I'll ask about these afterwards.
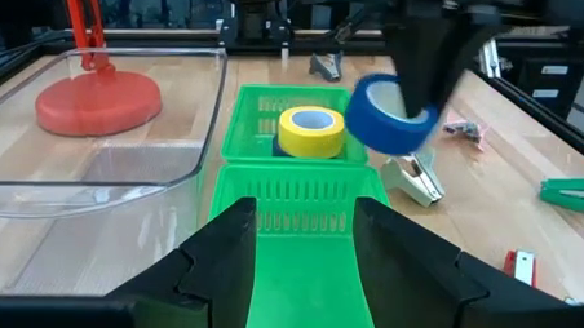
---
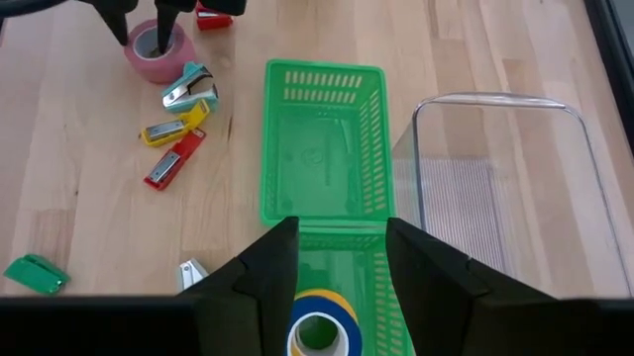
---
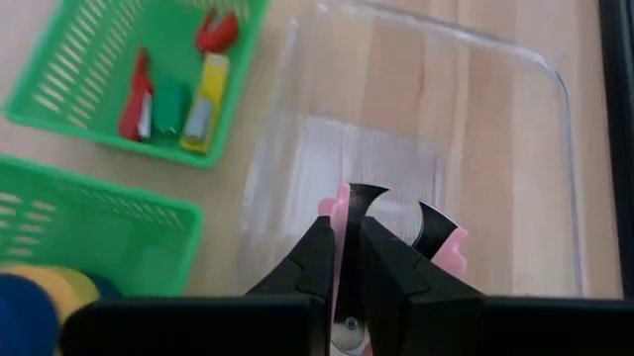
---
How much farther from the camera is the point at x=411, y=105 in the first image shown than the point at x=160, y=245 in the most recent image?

8.5 cm.

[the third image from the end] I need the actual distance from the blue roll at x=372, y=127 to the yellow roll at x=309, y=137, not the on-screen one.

~8.6 cm.

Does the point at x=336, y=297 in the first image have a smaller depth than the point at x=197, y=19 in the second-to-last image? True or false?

True.

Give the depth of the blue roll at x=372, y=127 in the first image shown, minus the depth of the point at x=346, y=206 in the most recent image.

18.5 cm.

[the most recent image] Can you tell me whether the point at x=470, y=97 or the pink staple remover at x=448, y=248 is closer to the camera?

The pink staple remover at x=448, y=248.

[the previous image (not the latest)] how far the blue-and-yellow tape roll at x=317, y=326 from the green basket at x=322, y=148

~17.1 cm.

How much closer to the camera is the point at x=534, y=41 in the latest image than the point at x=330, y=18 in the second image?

6.6 cm.

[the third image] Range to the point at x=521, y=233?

~26.1 cm.

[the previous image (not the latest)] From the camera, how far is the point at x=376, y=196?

~30.1 cm.

